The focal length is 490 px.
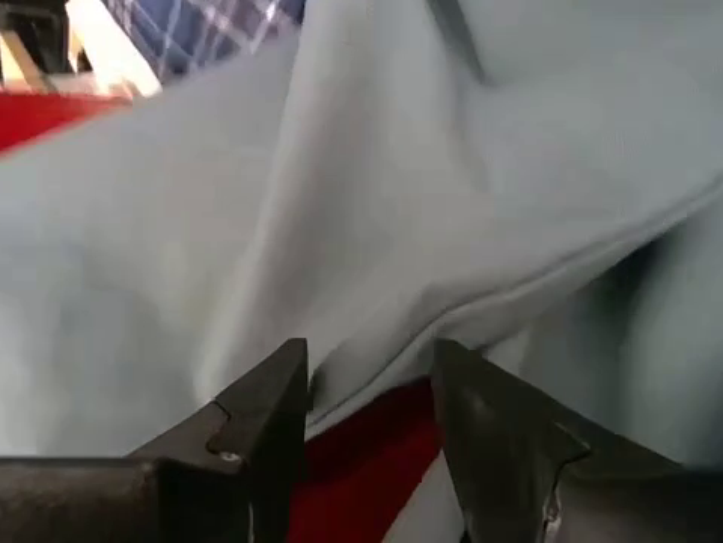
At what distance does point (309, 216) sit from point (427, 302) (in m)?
0.04

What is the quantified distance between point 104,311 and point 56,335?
0.046 ft

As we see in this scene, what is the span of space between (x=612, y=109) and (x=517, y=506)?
0.273 ft

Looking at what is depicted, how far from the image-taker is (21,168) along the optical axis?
152mm

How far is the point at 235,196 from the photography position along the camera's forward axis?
140mm

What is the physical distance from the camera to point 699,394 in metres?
0.10

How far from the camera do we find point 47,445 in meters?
0.12

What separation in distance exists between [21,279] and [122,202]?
0.04m

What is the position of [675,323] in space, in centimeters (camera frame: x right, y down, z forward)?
(6.2, 1.0, 10.0)

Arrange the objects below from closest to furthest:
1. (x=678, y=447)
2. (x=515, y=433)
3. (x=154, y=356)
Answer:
(x=515, y=433) → (x=678, y=447) → (x=154, y=356)

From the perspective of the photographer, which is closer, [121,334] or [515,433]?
[515,433]

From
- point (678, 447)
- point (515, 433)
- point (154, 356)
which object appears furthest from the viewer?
point (154, 356)

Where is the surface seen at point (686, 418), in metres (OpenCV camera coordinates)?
(0.063, 0.029, 0.098)

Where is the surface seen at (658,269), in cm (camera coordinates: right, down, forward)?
(6.1, 0.0, 10.3)

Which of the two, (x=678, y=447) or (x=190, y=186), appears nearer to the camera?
(x=678, y=447)

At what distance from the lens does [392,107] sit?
0.396ft

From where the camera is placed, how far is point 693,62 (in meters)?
0.10

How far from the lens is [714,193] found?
0.10m

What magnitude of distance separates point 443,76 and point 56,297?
0.12m

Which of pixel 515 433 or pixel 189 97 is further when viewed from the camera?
pixel 189 97

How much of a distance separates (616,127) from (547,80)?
0.066 feet

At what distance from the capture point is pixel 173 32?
0.20m

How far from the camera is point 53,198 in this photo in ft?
0.48
